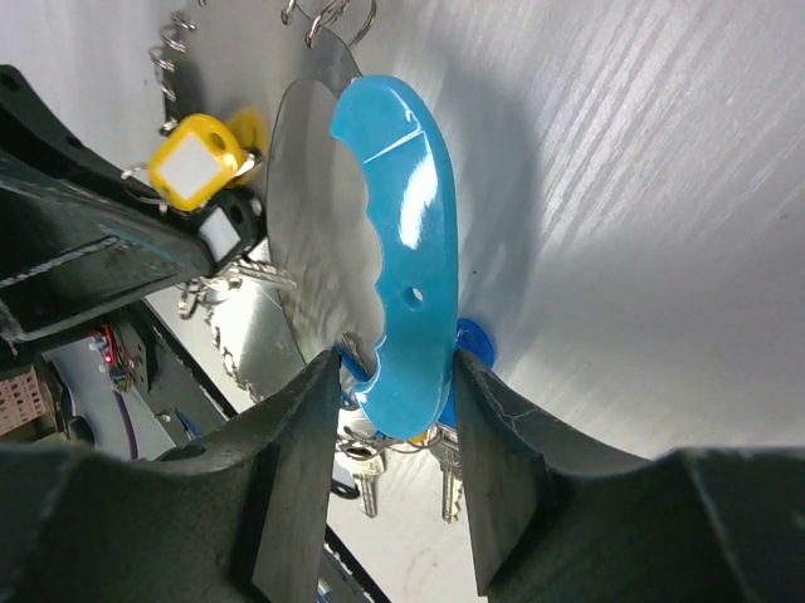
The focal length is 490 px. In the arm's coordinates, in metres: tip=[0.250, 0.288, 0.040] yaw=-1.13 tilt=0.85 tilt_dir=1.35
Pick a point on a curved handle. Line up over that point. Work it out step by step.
Curved handle: at (384, 122)
Spot straight below the gripper: (403, 354)
Error right in the picture ≈ -0.004 m
Error up in the picture ≈ 0.068 m
Picture right, in the arm's axes = (cos(yaw), sin(yaw)) = (cos(-1.13), sin(-1.13)) = (0.427, -0.904)
Picture up, in the arm's axes = (-sin(yaw), cos(yaw)) = (0.904, 0.427)
Move = error right · picture right + error up · picture up = -0.004 · (0.427, -0.904) + 0.068 · (0.904, 0.427) = (0.060, 0.033) m
Target = tip + move = (0.250, 0.288) + (0.060, 0.033) = (0.310, 0.321) m
Distance to move = √(0.060² + 0.033²) = 0.068 m
Lined up to begin with (within 0.02 m)? 0.068 ≥ 0.02, so no
